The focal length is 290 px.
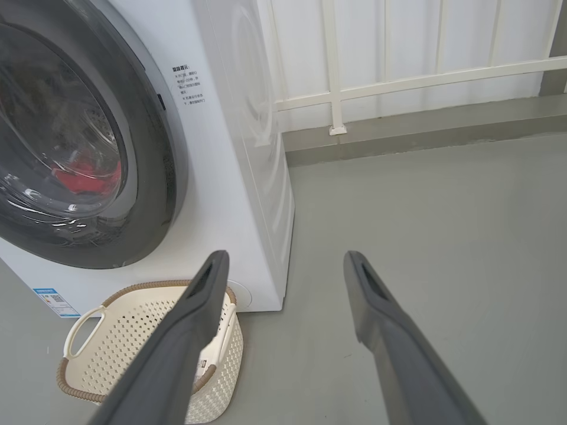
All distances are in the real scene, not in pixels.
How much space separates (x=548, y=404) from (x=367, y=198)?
643 mm

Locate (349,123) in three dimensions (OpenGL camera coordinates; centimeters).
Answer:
(29.6, 40.2, -136.0)

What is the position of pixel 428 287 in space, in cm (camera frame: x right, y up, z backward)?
(30.0, -15.7, -59.5)

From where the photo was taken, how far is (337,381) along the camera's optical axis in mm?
468

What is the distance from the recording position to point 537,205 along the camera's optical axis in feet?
2.420

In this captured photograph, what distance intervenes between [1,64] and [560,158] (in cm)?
132.8

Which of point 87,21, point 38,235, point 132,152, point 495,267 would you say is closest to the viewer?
point 87,21

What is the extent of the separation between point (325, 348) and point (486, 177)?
0.745m

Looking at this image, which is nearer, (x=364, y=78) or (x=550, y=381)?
(x=550, y=381)

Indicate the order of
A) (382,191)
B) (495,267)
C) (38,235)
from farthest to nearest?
(382,191), (495,267), (38,235)

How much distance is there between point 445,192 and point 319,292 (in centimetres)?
51.7

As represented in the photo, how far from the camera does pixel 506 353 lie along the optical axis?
45.3cm

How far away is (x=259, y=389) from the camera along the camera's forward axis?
478 mm

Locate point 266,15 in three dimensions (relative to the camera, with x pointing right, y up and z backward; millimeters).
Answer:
(-65, 735, -1123)

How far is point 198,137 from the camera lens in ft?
1.278

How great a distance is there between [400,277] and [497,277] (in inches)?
7.36

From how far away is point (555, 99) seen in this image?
110.9cm

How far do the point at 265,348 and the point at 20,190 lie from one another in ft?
1.724

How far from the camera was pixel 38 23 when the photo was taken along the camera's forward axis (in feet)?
1.016

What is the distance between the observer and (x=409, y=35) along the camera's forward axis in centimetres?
114.0

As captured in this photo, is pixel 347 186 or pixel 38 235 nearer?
pixel 38 235

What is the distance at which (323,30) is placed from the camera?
1.146m

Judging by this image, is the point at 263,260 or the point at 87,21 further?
the point at 263,260
